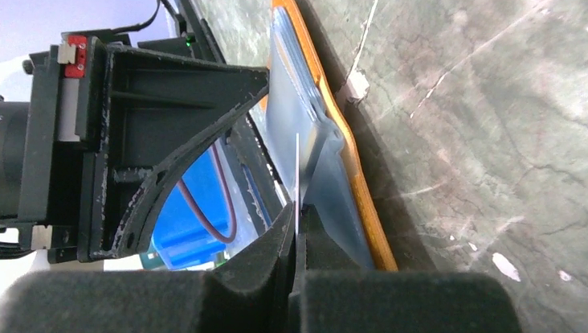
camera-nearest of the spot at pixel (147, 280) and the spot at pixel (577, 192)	spot at pixel (147, 280)
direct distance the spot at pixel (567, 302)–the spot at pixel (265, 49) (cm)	20
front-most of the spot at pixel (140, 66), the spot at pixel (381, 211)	spot at pixel (381, 211)
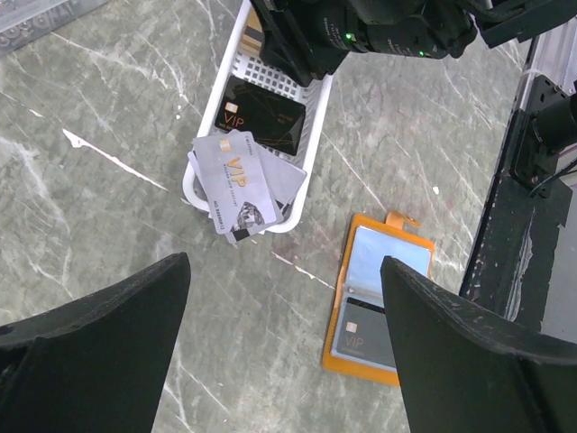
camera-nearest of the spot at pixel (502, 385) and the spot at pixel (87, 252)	spot at pixel (502, 385)
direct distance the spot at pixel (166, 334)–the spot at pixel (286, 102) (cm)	31
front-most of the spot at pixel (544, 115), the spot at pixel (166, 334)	spot at pixel (166, 334)
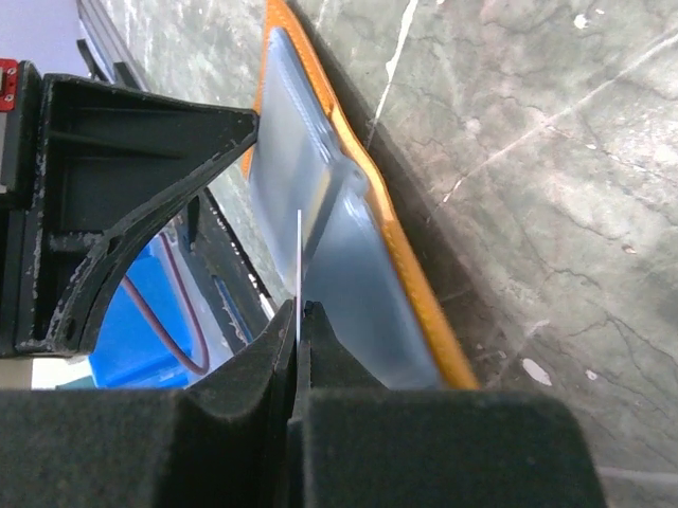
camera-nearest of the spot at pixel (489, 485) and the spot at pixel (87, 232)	spot at pixel (489, 485)
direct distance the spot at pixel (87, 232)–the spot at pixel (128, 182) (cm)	3
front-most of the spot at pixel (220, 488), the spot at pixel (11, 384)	spot at pixel (220, 488)
